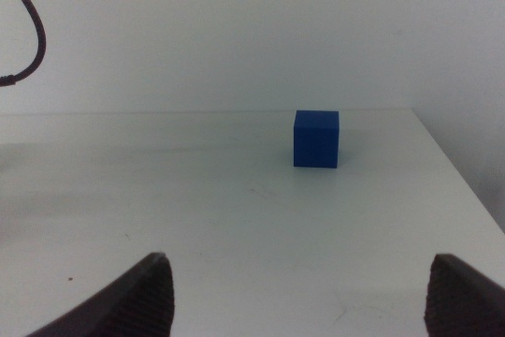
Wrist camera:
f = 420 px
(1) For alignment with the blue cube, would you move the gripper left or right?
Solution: right
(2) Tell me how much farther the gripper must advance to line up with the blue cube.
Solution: 0.362 m
